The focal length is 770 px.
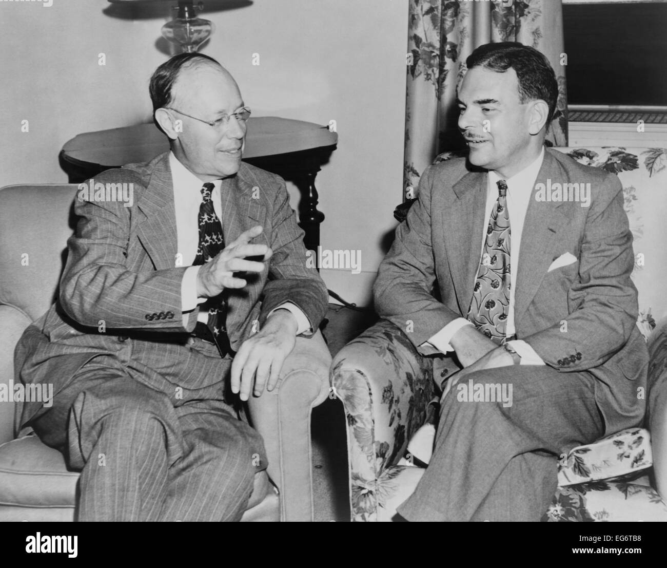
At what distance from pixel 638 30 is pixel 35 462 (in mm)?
2618

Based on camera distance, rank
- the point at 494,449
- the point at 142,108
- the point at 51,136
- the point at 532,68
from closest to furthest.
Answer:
1. the point at 494,449
2. the point at 532,68
3. the point at 51,136
4. the point at 142,108

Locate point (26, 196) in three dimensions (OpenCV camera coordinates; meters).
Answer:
(-0.77, -0.22, 1.93)

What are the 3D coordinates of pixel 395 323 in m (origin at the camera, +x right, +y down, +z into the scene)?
(0.15, 0.09, 1.83)

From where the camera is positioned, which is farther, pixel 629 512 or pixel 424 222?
pixel 424 222

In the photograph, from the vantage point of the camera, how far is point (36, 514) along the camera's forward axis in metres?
1.53

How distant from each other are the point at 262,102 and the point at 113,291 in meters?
1.97

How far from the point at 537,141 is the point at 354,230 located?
1.70m

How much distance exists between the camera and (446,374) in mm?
1810

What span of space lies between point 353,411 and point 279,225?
55 cm

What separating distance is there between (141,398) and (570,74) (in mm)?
2251

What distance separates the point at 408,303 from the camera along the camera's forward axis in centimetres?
182

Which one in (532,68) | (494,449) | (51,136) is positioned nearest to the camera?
(494,449)

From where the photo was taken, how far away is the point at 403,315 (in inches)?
71.5

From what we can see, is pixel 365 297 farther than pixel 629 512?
Yes

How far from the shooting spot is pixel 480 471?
4.77ft

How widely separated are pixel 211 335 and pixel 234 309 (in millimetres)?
80

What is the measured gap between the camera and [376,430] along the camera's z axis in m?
1.56

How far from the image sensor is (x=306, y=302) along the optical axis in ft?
5.80

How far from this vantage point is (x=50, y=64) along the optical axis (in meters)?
2.59

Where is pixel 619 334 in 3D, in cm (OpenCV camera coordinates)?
(62, 11, 168)

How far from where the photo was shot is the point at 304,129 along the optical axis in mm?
2863

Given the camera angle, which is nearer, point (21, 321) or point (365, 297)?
point (21, 321)
